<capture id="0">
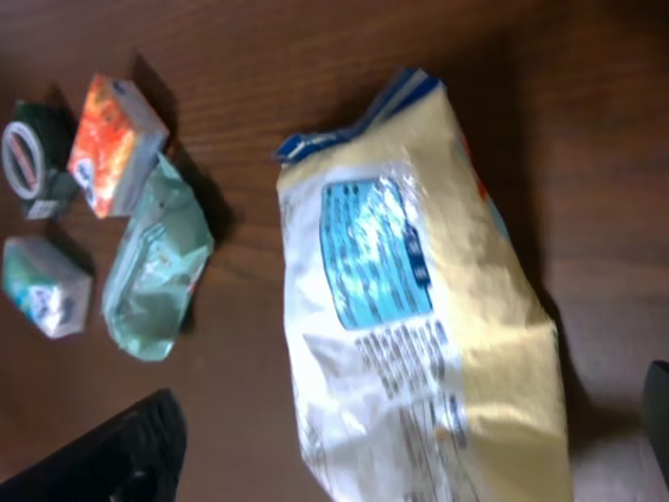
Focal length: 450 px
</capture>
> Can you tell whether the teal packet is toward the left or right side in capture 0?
left
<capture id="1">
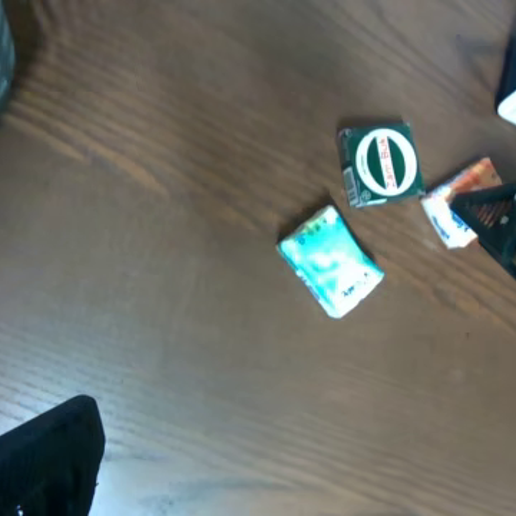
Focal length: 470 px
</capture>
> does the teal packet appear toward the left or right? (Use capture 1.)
right
